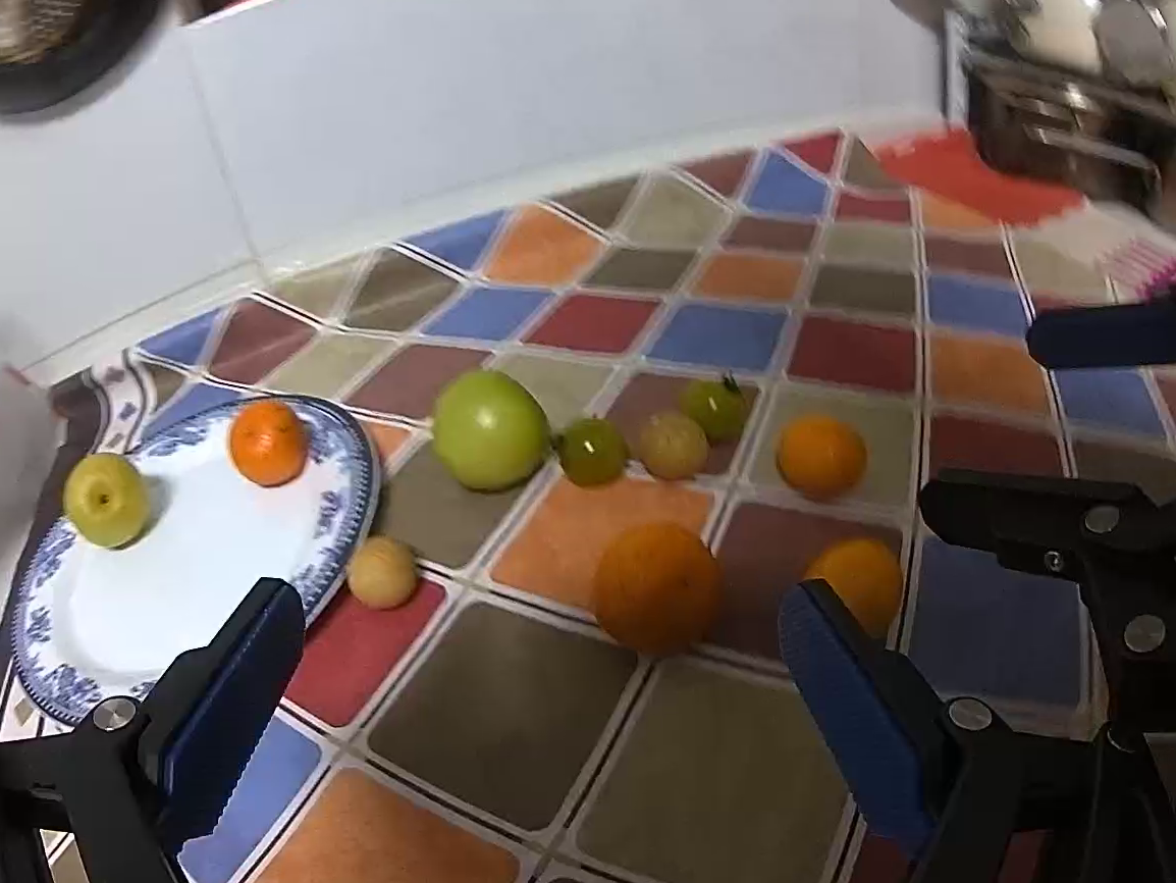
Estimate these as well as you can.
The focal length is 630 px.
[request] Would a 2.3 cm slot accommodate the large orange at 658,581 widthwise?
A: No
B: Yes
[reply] A
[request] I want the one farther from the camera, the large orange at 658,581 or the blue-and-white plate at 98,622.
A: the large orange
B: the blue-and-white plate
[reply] B
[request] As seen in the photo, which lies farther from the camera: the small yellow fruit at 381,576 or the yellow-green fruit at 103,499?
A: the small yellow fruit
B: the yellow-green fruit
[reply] B
